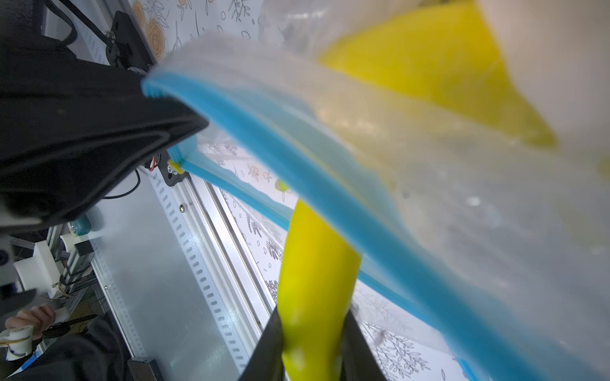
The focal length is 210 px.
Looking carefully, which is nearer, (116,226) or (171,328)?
(171,328)

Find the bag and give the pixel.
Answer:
(296, 138)

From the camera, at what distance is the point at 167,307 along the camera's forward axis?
0.366 metres

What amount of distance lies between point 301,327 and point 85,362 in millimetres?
1001

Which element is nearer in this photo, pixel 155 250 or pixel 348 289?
pixel 348 289

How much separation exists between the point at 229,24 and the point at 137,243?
37.6 centimetres

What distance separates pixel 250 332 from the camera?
265mm

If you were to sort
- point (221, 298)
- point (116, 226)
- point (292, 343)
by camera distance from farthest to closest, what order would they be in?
point (116, 226) > point (221, 298) > point (292, 343)

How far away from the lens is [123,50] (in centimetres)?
25.2

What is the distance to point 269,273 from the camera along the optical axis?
22.7 cm

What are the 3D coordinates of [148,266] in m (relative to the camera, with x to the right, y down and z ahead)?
(-0.278, 0.122, 0.372)

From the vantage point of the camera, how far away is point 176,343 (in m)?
0.376

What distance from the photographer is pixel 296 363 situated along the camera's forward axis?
0.229ft

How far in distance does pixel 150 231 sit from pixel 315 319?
1.244 feet

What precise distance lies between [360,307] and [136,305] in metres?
0.492

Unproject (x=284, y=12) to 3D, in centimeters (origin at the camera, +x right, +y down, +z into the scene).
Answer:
(-1.8, -12.7, 16.1)

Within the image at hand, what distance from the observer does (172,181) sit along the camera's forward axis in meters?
0.270

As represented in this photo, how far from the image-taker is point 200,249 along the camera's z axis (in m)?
0.283
